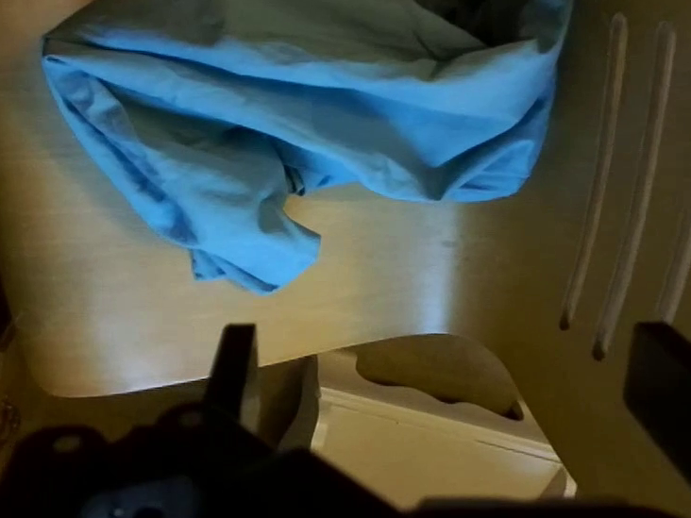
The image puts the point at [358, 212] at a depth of 56.8 cm.
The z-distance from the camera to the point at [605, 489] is 44.8 cm.
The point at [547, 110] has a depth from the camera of 45.9 cm.
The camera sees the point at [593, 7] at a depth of 42.4 cm.
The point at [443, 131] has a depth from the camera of 45.4 cm.
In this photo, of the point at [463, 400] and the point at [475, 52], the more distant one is the point at [463, 400].
